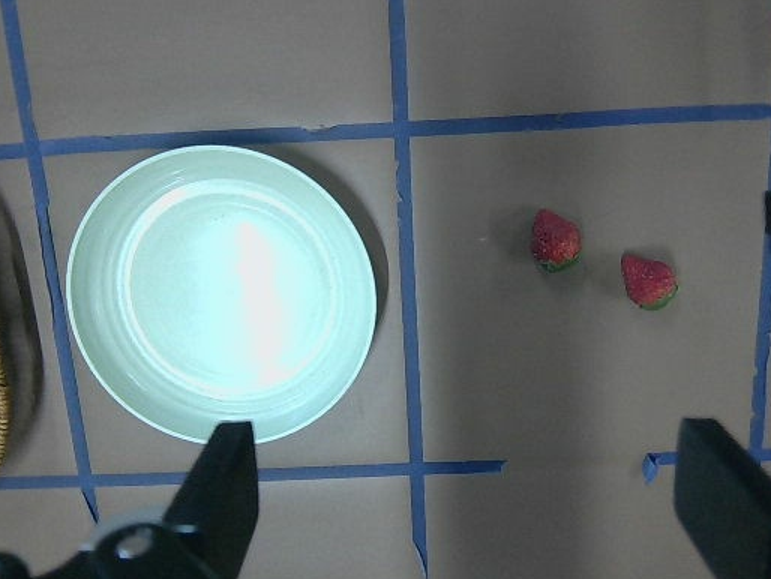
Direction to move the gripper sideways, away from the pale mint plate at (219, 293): right.
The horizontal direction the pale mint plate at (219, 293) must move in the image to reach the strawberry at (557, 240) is right.
